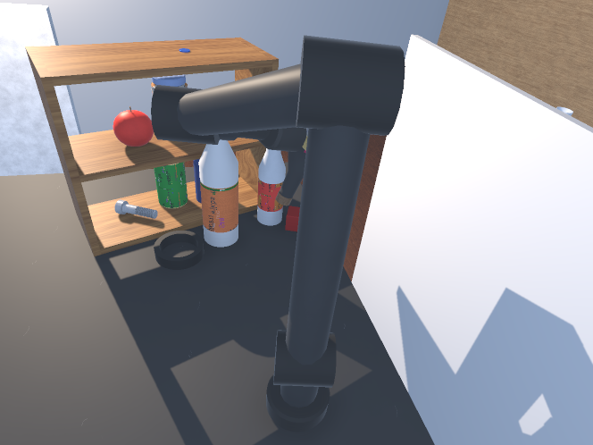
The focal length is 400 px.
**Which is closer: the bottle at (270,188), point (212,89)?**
Closer: point (212,89)

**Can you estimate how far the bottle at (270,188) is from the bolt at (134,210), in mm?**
Around 303 mm, point to point.

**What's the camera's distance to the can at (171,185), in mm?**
Roughly 912 mm.

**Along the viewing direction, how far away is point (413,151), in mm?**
Estimated at 1125 mm.

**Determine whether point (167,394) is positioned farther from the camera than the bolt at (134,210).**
No

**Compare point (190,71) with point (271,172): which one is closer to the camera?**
Point (190,71), it seems.

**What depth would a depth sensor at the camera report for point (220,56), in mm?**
Around 786 mm.

